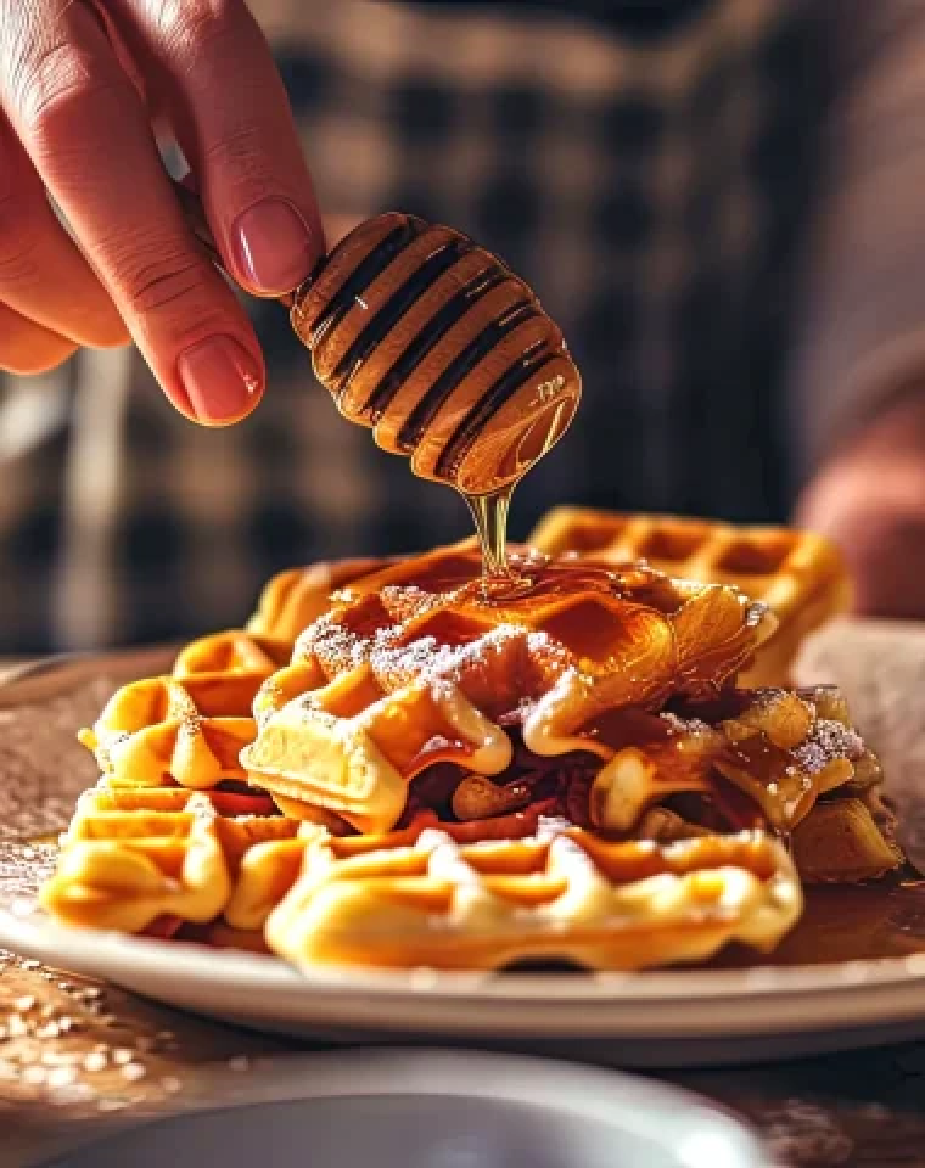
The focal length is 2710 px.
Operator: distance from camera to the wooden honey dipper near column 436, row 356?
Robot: 0.494 m
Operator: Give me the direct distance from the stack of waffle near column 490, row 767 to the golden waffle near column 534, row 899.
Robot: 0.042 m
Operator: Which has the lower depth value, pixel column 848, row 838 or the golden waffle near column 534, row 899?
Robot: The golden waffle near column 534, row 899
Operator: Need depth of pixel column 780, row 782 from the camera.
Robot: 0.494 m
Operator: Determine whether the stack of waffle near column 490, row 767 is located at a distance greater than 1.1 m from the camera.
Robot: No
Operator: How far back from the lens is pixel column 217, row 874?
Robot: 0.463 m
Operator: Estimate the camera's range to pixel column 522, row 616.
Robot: 0.511 m
